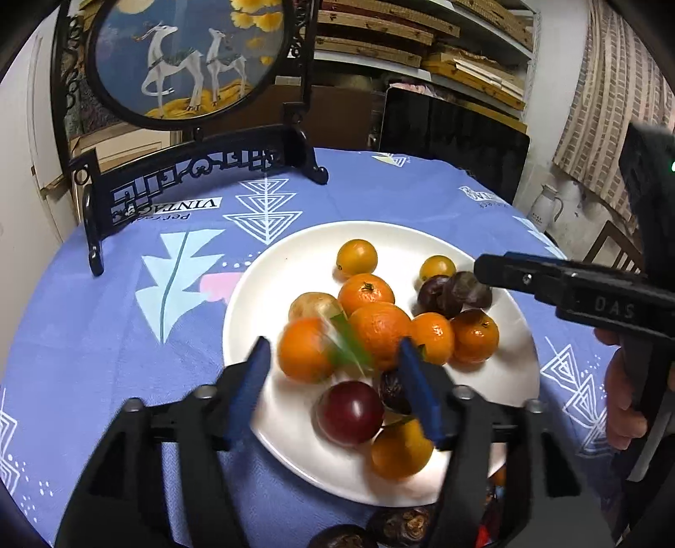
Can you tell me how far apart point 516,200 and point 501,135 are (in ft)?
1.502

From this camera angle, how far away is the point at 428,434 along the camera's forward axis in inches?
2.51

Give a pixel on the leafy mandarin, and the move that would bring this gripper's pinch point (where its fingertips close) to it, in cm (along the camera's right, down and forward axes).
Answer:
[306, 354], offset (-1.5, 0.7, 0.7)

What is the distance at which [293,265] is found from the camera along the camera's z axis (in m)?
0.229

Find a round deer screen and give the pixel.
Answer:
(186,55)

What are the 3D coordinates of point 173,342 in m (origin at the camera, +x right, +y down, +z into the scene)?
(-0.132, 0.053, 0.179)

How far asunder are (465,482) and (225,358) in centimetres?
14.1

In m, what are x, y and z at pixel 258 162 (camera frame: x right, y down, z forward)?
(-0.131, -0.199, 0.405)

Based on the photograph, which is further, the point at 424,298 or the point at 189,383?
the point at 424,298

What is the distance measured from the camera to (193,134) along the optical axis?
286 mm

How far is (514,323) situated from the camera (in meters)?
0.201

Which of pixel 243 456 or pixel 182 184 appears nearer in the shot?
pixel 243 456

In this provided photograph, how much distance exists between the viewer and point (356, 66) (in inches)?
35.57

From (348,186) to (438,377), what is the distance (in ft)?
1.302

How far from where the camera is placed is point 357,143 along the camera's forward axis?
1087 mm

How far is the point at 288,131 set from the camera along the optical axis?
1.307 ft

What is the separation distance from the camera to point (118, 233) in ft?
0.878

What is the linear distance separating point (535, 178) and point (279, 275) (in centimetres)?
167.7

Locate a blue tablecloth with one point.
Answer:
[106, 337]

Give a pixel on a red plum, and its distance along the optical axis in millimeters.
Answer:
(350,411), 123 millimeters

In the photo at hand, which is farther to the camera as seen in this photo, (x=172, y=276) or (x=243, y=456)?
(x=172, y=276)

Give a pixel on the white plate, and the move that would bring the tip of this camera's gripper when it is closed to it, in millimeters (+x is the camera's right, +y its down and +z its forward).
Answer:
(262, 291), offset (-57, -24, 70)
